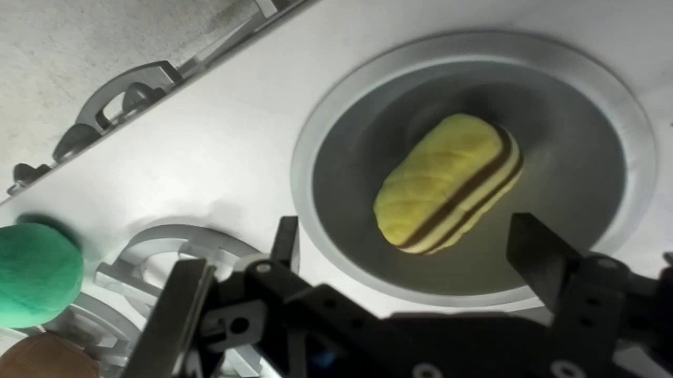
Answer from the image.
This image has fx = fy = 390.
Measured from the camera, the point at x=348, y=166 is 20.5 centimetres away.
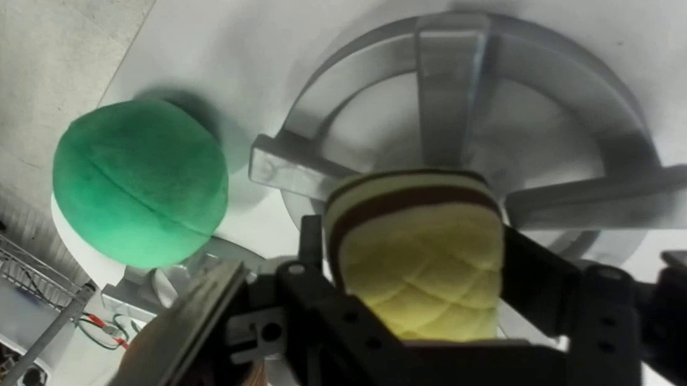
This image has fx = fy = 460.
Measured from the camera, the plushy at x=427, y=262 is 12.7 centimetres away.
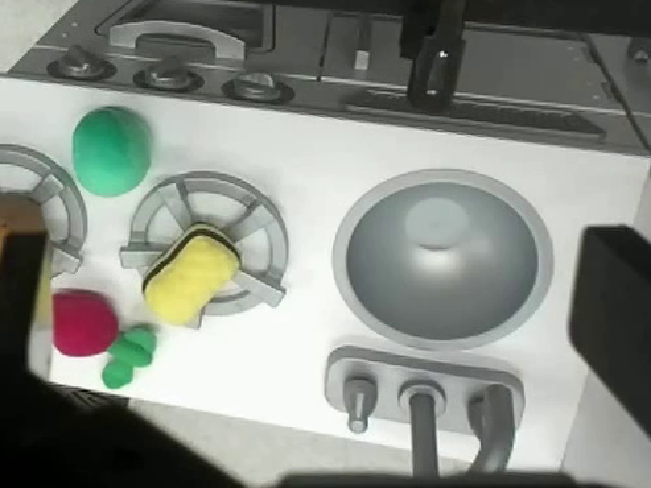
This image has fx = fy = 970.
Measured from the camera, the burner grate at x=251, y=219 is 78.6 centimetres away.
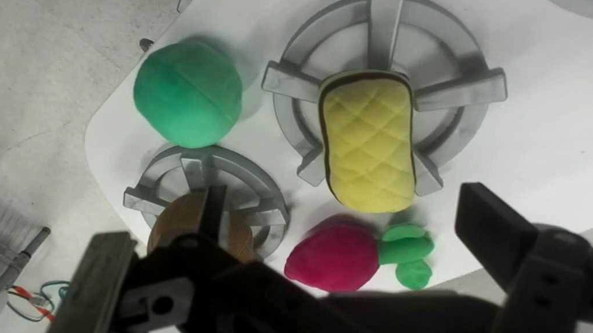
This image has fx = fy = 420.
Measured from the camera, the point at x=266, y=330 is 8.2 centimetres away.
